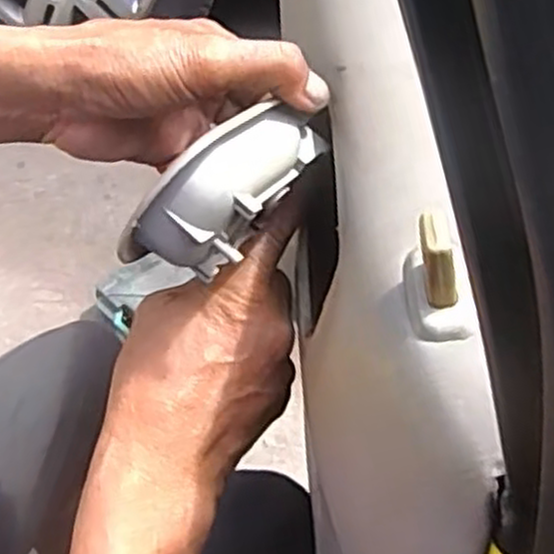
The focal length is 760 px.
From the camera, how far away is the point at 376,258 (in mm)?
276

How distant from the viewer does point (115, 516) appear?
33.6cm

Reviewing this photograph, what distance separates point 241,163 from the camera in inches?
12.27

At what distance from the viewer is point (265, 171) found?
12.51 inches

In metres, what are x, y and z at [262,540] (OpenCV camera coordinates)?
(-0.014, 0.199, 0.611)

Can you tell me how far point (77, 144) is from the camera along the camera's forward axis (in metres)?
0.341

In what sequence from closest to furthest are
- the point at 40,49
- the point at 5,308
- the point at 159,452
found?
the point at 40,49, the point at 159,452, the point at 5,308

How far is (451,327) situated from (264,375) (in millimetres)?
135

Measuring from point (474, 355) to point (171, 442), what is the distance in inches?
6.28

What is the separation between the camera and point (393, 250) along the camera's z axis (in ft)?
0.895

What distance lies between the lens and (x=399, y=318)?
261mm

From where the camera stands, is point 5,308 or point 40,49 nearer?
point 40,49

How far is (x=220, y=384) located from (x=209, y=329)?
0.083 feet

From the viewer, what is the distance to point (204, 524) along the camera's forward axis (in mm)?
351

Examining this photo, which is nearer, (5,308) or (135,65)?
(135,65)

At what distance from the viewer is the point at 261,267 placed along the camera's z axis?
14.36 inches

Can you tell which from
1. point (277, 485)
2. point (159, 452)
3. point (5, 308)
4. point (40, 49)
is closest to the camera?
point (40, 49)

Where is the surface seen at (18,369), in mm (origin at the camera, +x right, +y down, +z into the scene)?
(-221, 78, 644)

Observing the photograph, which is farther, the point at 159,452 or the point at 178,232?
the point at 159,452

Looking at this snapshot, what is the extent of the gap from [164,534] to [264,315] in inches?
4.10

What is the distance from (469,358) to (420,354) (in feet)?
0.051

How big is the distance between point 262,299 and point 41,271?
1.100m

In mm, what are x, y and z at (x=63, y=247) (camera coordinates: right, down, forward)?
(-403, -58, 1405)
